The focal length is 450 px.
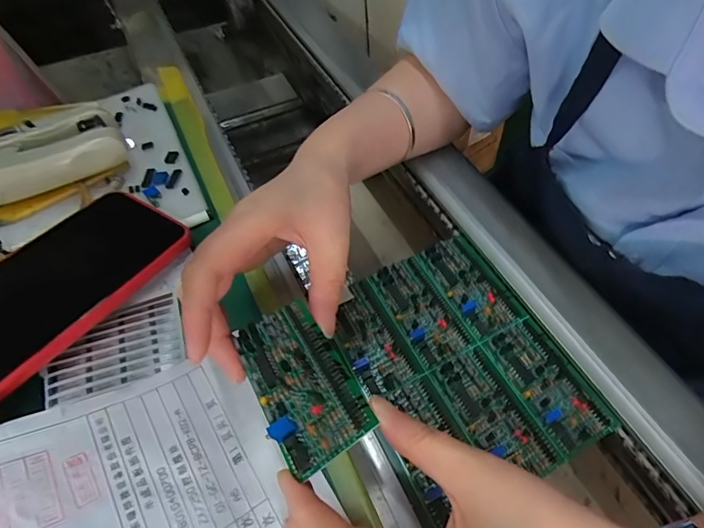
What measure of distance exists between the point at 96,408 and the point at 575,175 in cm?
30.6

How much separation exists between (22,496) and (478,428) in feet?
0.745

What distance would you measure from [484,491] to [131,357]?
0.221 meters

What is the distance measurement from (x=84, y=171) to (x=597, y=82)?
35.2 centimetres

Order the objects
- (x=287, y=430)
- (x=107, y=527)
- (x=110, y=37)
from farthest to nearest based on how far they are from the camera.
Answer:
(x=110, y=37)
(x=107, y=527)
(x=287, y=430)

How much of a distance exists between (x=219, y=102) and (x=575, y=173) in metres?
0.510

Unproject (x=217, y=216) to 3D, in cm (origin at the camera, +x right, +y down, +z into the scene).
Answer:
(-10.1, -3.6, 35.2)

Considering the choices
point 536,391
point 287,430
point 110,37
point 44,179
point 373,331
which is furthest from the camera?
point 110,37

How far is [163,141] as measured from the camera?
391mm

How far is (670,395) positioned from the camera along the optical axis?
0.794 ft

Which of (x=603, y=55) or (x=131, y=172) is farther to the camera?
(x=131, y=172)

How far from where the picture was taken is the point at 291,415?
20.3 cm

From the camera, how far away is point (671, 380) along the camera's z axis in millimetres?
248

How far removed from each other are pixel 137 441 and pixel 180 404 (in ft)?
0.090

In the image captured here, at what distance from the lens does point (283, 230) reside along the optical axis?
0.760 ft

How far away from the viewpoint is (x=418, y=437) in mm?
182

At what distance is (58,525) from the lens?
0.713 feet

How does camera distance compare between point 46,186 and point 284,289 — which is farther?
point 46,186

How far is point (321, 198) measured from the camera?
9.70 inches

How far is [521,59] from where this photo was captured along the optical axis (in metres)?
0.254

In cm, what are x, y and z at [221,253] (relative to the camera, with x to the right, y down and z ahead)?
(-5.8, -0.5, 20.8)

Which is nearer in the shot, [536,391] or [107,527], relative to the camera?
[107,527]

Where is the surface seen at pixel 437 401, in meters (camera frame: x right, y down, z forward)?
(0.052, 0.084, 0.266)
